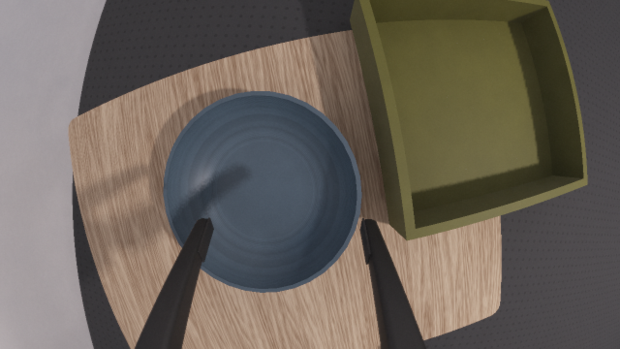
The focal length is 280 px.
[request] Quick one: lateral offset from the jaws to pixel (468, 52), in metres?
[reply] 0.146 m right, roughly.
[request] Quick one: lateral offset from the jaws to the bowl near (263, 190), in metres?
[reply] 0.022 m left, roughly.
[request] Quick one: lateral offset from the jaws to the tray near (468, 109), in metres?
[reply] 0.141 m right, roughly.
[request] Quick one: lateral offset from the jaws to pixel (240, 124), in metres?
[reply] 0.037 m left, roughly.
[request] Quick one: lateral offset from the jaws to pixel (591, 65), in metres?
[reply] 0.345 m right, roughly.
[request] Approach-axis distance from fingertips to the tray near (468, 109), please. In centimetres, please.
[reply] Approximately 10.4 cm.
